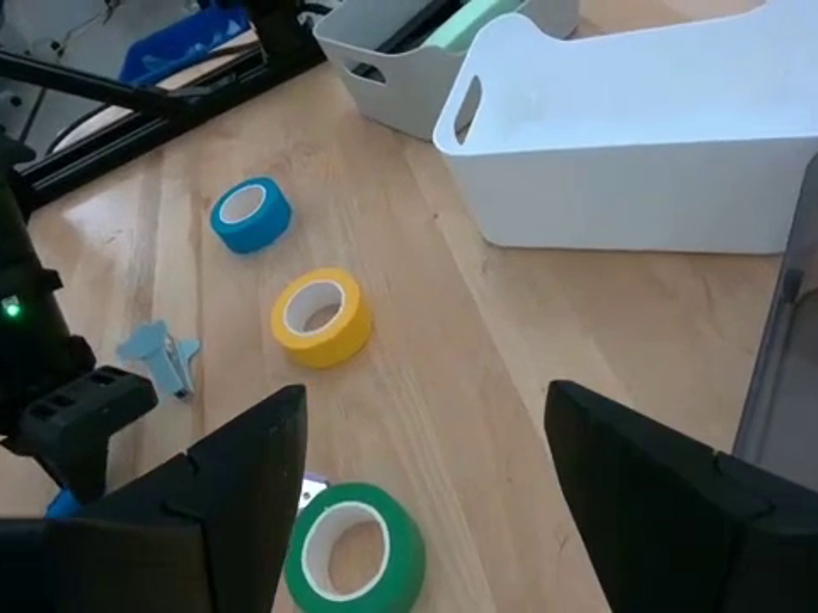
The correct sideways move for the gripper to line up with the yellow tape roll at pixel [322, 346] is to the left.
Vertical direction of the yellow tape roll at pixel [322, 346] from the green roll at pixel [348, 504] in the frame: up
